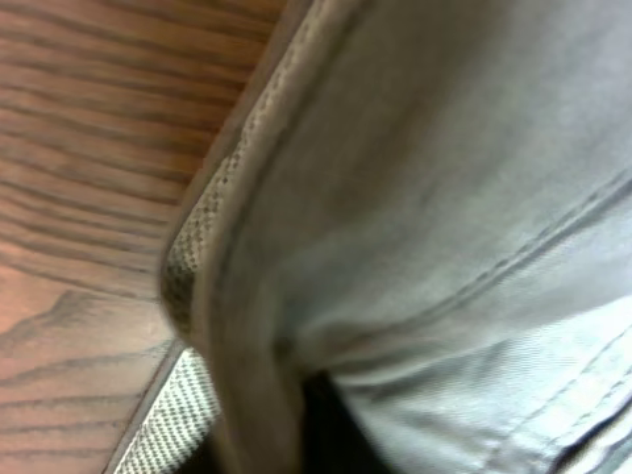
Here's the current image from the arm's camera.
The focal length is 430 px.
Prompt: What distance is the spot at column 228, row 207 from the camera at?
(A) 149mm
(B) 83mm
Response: (B) 83mm

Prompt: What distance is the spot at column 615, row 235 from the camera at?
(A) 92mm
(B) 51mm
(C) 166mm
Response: (A) 92mm

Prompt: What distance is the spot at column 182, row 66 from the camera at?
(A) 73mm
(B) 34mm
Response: (A) 73mm

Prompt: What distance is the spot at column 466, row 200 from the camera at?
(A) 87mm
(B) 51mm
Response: (A) 87mm

